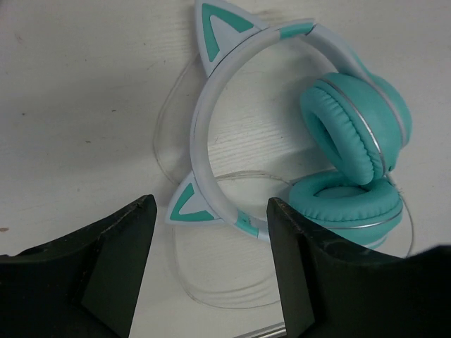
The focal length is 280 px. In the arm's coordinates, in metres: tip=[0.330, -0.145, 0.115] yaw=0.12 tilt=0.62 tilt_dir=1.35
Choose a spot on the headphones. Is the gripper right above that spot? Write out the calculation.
Headphones: at (352, 134)
Where the gripper would land: (192, 164)
Offset right in the picture ≈ 0.103 m
Offset up in the picture ≈ 0.029 m
Picture right, in the arm's axes = (cos(yaw), sin(yaw)) = (cos(0.12), sin(0.12)) = (0.993, 0.120)
Picture up, in the arm's axes = (-sin(yaw), cos(yaw)) = (-0.120, 0.993)
Move = offset right × picture right + offset up × picture up = 0.103 × (0.993, 0.120) + 0.029 × (-0.120, 0.993) = (0.099, 0.041) m
Goal = tip + move = (0.330, -0.145) + (0.099, 0.041) = (0.429, -0.104) m
Distance to move = √(0.099² + 0.041²) = 0.107 m
Lined up (within 0.02 m)? 0.107 ≥ 0.02, so no
